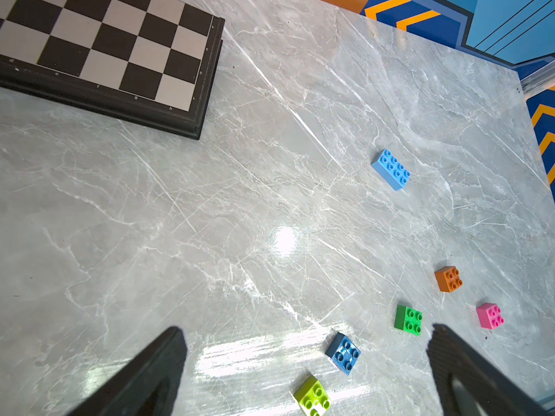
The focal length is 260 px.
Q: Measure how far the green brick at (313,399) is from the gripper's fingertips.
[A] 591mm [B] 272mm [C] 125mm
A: B
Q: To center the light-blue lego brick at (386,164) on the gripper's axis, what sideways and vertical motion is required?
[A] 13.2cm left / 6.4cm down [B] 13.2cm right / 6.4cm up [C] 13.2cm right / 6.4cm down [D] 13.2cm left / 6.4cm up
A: C
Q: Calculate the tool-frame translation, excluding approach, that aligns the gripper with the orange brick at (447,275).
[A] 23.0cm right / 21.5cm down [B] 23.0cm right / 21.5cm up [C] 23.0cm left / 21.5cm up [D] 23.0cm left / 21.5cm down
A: A
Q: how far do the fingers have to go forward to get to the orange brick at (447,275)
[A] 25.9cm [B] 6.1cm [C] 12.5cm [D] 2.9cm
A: A
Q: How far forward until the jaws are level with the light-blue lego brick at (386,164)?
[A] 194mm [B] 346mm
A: B
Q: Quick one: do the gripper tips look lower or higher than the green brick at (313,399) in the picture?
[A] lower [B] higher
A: B
